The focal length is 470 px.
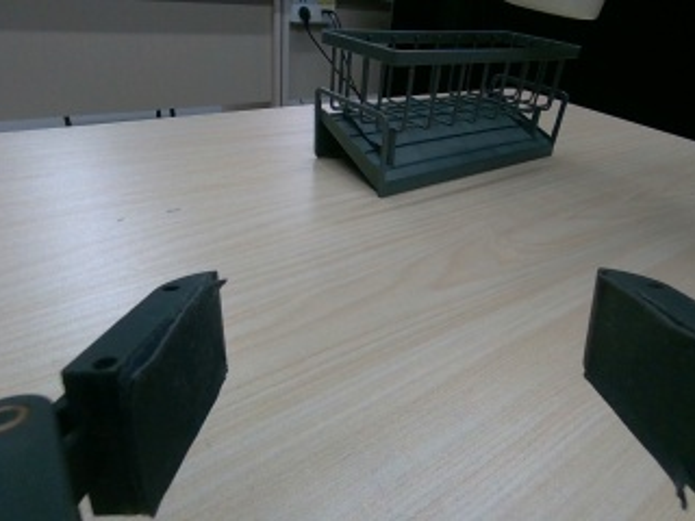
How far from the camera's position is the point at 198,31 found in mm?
1525

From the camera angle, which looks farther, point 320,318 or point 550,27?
point 550,27

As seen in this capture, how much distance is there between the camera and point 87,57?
54.86 inches

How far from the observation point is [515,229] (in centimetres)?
38.5

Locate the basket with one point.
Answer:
(441, 103)

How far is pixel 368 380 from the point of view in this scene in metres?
0.230

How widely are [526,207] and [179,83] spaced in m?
1.455

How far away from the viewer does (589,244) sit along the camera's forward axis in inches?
14.69

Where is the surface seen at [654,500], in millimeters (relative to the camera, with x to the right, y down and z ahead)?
(125, 98, 185)

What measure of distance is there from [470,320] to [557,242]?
143 mm

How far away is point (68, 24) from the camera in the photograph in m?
1.330

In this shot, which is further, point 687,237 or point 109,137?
point 109,137

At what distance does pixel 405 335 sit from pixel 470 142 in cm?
30.6

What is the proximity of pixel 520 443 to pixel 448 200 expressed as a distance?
257 millimetres

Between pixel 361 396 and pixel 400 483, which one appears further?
pixel 361 396

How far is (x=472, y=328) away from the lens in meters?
0.270

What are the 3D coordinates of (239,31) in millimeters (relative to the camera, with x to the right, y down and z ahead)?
(-360, -771, 1599)

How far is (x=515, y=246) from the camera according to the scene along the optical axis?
35.8cm
